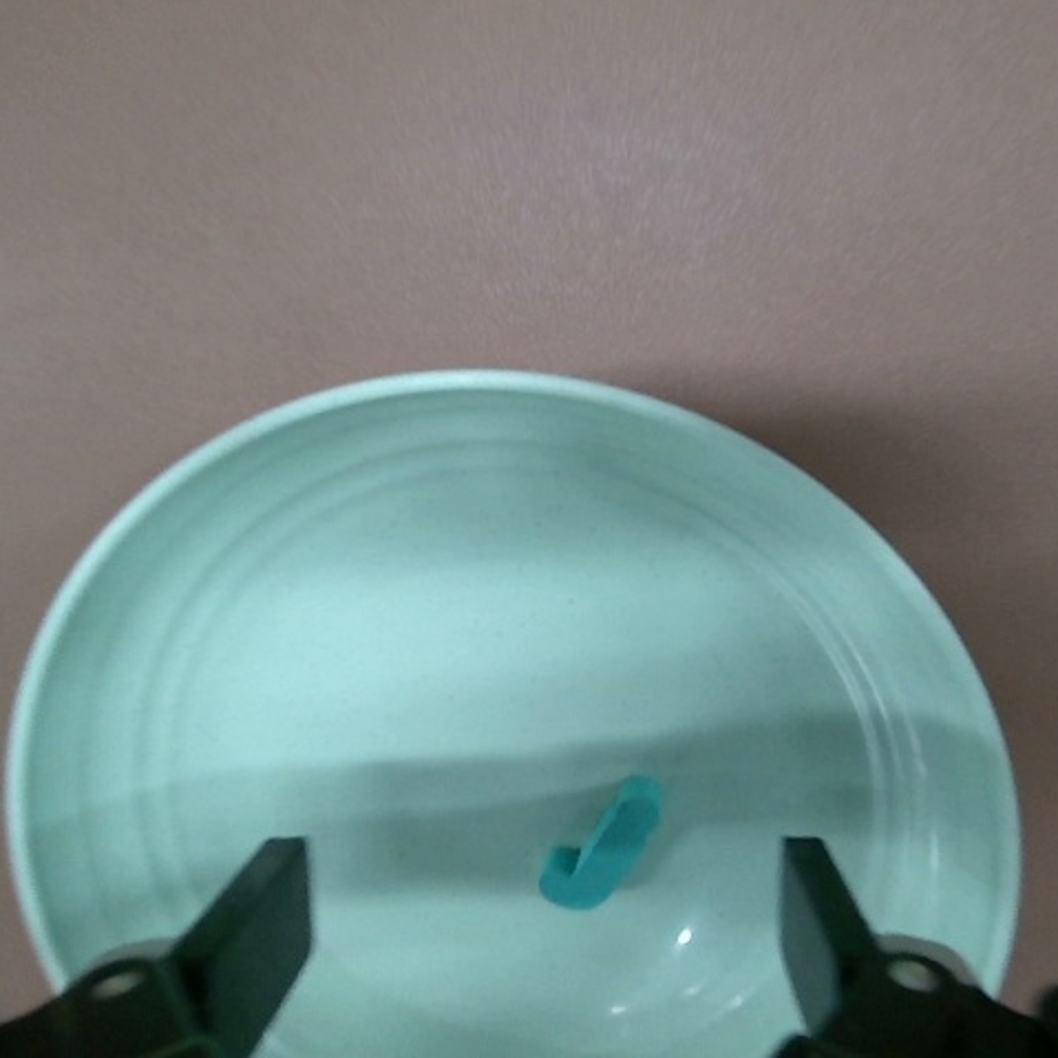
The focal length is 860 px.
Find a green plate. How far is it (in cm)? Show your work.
Location: (330, 570)
Edge pixels: (14, 714), (995, 714)
Apparent size = 995 - 14 = 981 px
Real size ≈ 18.2 cm
Depth = focal length · real size / apparent size = 860 · 18.2 / 981 = 16.0 cm
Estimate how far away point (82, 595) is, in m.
0.16
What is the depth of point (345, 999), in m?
0.20
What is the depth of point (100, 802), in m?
0.18
